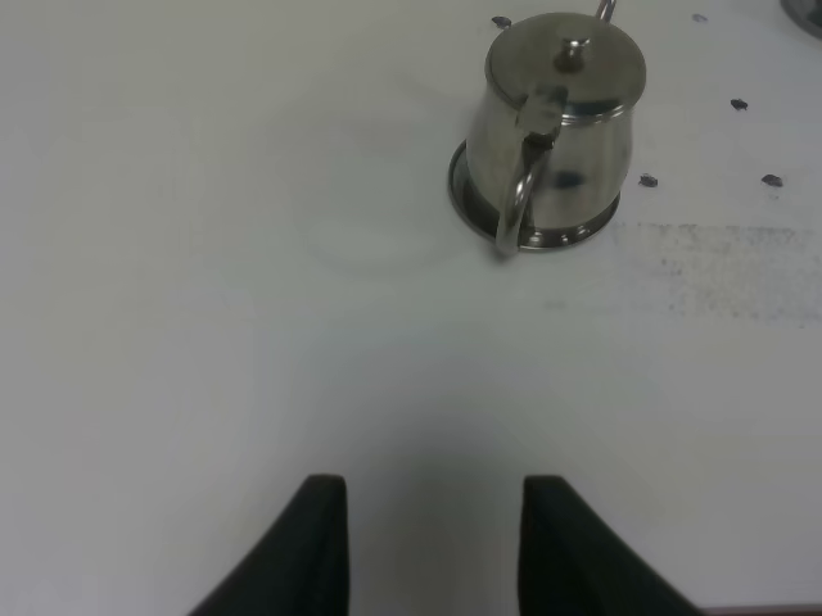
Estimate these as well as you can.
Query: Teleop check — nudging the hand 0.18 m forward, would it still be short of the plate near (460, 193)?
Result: Yes
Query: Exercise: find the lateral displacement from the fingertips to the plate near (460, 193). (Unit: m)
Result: Right 0.022 m
